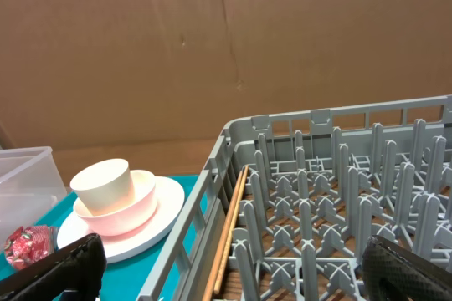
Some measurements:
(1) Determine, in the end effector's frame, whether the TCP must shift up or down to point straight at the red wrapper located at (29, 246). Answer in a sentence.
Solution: For pointing at the red wrapper located at (29, 246), the required vertical shift in the gripper frame is down.
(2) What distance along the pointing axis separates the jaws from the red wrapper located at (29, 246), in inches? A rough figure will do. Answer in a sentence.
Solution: The forward offset of the red wrapper located at (29, 246) from the gripper's fingertips along the gripper's pointing direction is 8 in.
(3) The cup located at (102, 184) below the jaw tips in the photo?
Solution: No.
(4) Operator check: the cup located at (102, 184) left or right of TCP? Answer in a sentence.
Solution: To line up with the cup located at (102, 184), the gripper must shift left.
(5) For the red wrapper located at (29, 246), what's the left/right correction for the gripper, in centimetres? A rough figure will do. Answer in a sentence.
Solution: With respect to the gripper tips, the lateral displacement of the red wrapper located at (29, 246) is 29 cm to the left.
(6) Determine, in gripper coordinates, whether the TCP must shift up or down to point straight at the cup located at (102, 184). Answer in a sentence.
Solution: In the gripper's frame, the vertical direction toward the cup located at (102, 184) is down.
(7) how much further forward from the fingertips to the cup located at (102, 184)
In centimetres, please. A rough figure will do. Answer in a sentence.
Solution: Along where the gripper points, the separation between its tips and the cup located at (102, 184) is 23 cm.
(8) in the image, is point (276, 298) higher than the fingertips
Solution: No.
